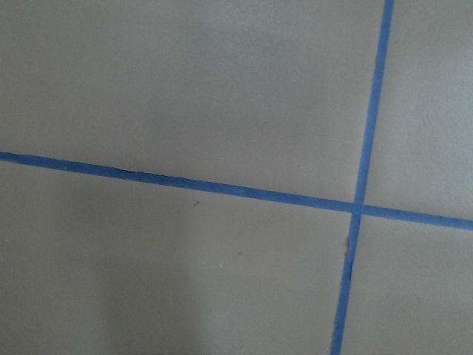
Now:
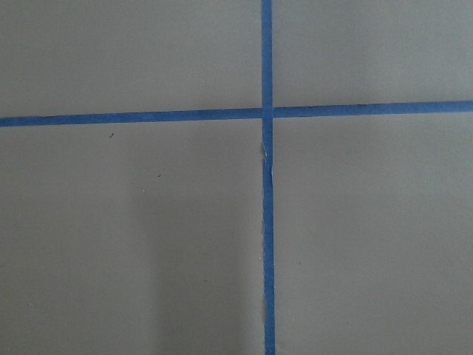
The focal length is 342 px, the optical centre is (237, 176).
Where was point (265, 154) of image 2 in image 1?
[349, 248]
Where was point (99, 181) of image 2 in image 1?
[174, 249]
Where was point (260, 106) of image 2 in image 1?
[352, 201]
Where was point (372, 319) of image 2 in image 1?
out of view
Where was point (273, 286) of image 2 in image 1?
out of view
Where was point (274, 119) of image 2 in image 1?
[363, 216]
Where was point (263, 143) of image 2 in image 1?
[349, 237]
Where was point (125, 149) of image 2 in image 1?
[208, 220]
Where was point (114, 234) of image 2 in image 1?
[181, 307]
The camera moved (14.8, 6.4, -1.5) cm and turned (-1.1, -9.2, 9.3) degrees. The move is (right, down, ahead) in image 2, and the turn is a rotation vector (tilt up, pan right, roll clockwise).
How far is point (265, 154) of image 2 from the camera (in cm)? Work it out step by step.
Match in image 1: (349, 248)
Lens distortion: small
With the camera's turn undone = (349, 248) rotated by (1.1, 9.2, -9.3) degrees = (424, 221)
Parallax in x = 424 − 265 = 159 px
Pixels from centre = 424 − 237 = 187 px
Depth = (focal length × move right − pixels from centre × move ahead) ÷ parallax = (342 × 14.8 − 187 × (-1.5)) ÷ 159 = (5061.6 − (-280.5)) ÷ 159 = 5342.1 ÷ 159 = 33.6 cm
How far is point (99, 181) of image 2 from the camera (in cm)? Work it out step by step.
Match in image 1: (174, 249)
Lens distortion: small
With the camera's turn undone = (174, 249) rotated by (1.1, 9.2, -9.3) degrees = (241, 246)
Parallax in x = 241 − 99 = 142 px
Pixels from centre = 241 − 237 = 4 px
Depth = (focal length × move right − pixels from centre × move ahead) ÷ parallax = (342 × 14.8 − 4 × (-1.5)) ÷ 142 = (5061.6 − (-6)) ÷ 142 = 5067.6 ÷ 142 = 35.7 cm
